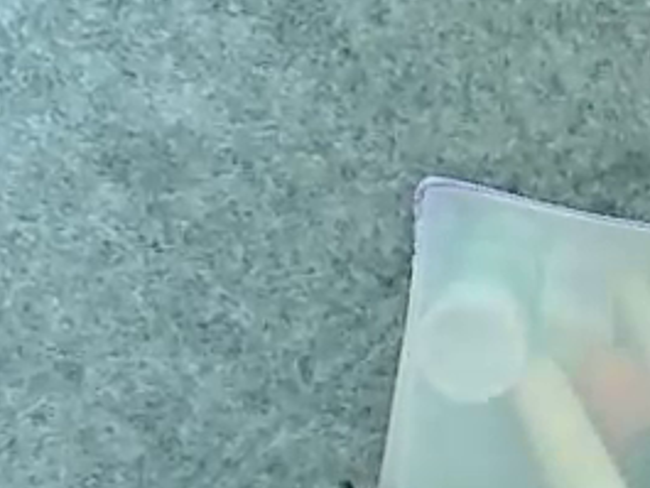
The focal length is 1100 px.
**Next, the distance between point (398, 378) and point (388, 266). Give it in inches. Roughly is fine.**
1 in

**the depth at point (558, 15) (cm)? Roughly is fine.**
29 cm

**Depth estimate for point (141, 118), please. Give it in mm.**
274 mm

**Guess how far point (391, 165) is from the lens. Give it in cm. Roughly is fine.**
28 cm

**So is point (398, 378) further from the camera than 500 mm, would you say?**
No

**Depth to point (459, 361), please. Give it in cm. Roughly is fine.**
26 cm

